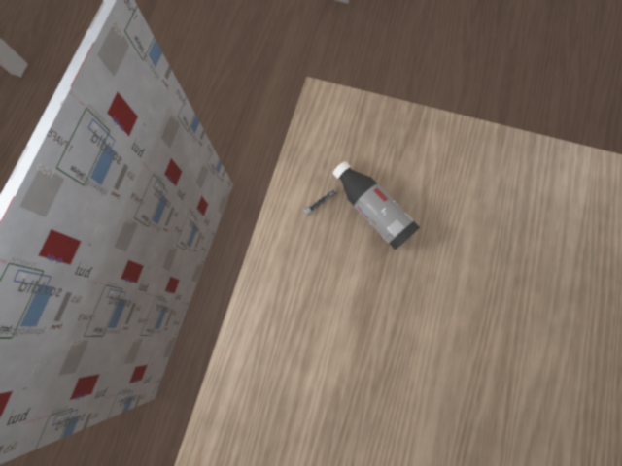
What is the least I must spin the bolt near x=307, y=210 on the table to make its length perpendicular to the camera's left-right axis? 54 degrees
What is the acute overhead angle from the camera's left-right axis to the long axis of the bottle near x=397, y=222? 49 degrees
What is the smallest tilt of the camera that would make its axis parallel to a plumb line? 15 degrees
